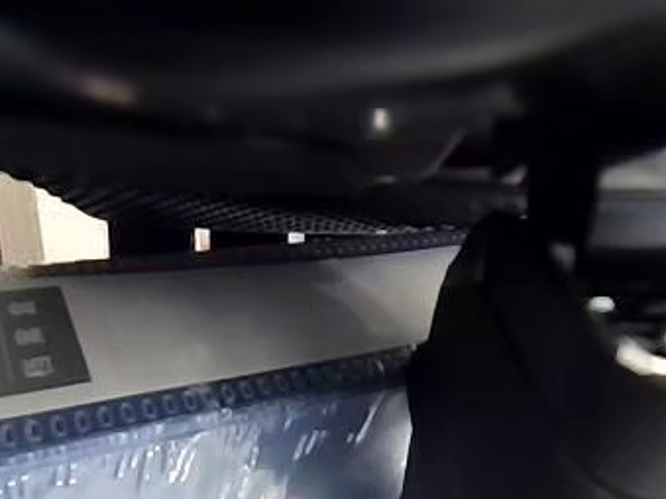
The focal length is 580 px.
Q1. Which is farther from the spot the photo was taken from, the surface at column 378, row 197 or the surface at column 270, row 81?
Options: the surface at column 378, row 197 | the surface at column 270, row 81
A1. the surface at column 378, row 197

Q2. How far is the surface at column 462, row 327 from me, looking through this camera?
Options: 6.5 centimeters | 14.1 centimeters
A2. 6.5 centimeters

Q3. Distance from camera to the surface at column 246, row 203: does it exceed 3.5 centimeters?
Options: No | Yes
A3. Yes

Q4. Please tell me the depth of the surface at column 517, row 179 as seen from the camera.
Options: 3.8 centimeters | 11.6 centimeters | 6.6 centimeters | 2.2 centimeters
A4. 6.6 centimeters

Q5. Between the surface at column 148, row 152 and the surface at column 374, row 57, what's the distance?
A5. 2.3 centimeters.

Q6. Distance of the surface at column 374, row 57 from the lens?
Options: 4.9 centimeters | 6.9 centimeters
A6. 4.9 centimeters

